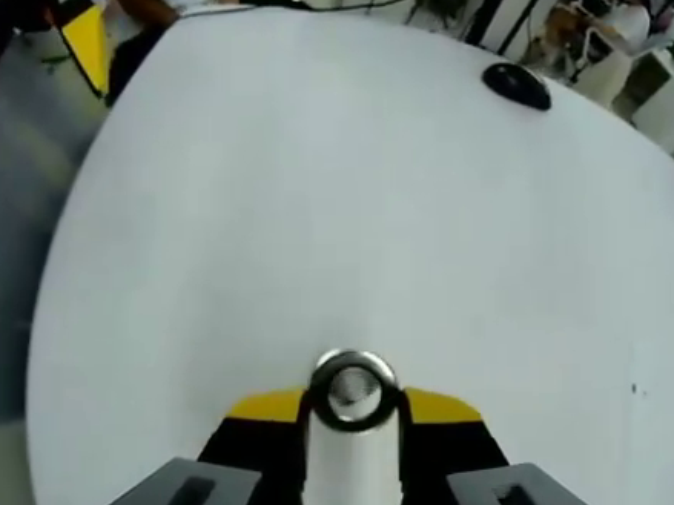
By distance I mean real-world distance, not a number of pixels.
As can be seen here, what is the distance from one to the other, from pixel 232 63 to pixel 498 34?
82.80 inches

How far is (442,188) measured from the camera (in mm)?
270

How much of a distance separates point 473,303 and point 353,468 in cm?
15.0

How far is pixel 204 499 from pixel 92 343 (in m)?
0.20

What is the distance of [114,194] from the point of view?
0.729 ft

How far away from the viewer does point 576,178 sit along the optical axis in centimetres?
31.5

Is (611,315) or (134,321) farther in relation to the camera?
(611,315)

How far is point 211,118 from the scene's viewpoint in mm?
262

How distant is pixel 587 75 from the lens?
1.34 meters

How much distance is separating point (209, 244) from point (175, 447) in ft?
0.47

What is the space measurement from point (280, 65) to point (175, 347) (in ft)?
0.94

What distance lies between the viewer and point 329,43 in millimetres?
328

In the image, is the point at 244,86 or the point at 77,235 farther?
the point at 244,86

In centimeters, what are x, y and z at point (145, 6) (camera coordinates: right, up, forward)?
(-44.9, 56.2, 48.9)

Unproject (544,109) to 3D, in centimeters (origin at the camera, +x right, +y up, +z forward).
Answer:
(28.2, 19.5, 34.8)

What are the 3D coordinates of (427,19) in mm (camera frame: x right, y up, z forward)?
(604, 1581, 1730)

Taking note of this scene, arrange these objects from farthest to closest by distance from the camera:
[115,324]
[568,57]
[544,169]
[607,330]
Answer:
[568,57] → [544,169] → [607,330] → [115,324]

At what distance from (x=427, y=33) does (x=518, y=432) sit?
1.613ft

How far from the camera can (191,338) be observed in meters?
0.20

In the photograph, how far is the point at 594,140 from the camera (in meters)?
0.36

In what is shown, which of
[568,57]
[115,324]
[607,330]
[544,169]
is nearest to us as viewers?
[115,324]

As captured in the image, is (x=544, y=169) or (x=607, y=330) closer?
(x=607, y=330)

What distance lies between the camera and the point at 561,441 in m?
0.20
